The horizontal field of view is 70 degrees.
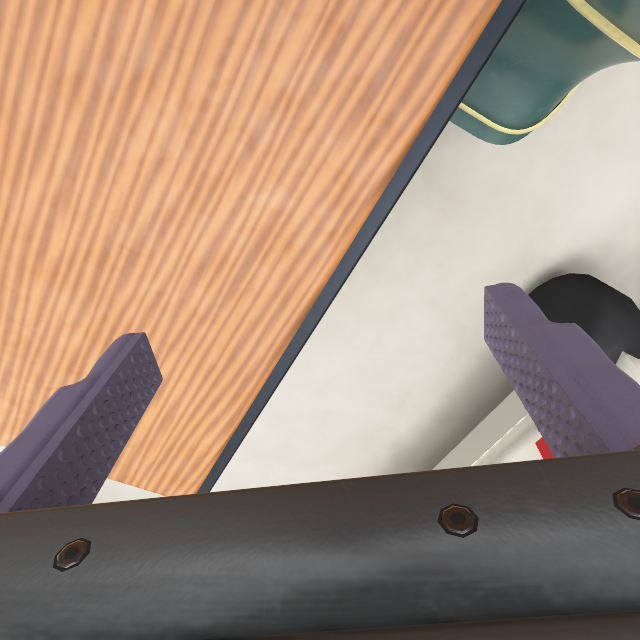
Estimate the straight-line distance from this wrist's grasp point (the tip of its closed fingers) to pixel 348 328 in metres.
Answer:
1.472

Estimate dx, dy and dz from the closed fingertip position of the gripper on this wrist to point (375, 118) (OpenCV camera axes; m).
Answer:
(0.063, -0.227, 0.349)

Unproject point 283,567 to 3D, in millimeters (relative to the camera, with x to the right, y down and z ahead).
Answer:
(-4, 29, 54)

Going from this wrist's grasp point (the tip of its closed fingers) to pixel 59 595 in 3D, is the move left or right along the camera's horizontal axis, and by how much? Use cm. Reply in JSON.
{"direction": "left", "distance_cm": 3.0}

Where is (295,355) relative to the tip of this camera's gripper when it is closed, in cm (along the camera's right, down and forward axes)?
(-3.7, 5.1, 57.3)

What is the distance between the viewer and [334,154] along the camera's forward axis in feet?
1.714

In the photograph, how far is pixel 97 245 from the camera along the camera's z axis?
23.03 inches

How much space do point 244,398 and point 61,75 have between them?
1.578 feet

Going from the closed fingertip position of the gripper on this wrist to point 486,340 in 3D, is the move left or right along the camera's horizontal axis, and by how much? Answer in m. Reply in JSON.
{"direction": "right", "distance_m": 0.055}

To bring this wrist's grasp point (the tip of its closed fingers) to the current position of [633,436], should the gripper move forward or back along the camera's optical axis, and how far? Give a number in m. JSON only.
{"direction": "back", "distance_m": 0.074}

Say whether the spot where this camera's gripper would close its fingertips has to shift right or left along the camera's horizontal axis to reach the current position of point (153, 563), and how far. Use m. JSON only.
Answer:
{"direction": "left", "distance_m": 0.019}

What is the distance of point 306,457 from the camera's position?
1.995m

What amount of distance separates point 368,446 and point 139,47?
68.72 inches

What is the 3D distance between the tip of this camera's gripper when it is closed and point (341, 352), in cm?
153.3

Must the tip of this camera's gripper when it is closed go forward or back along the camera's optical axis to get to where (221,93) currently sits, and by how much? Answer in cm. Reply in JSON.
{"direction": "forward", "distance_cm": 33.6}

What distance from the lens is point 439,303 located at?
1.563m

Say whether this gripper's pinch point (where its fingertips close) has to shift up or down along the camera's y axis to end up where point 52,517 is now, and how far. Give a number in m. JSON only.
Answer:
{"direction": "down", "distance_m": 0.024}

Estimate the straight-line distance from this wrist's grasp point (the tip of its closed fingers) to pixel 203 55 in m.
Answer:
0.437

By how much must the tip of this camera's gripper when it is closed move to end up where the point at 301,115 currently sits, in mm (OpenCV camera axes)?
(-18, -229, 347)

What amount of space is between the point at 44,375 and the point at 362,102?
1.994 feet
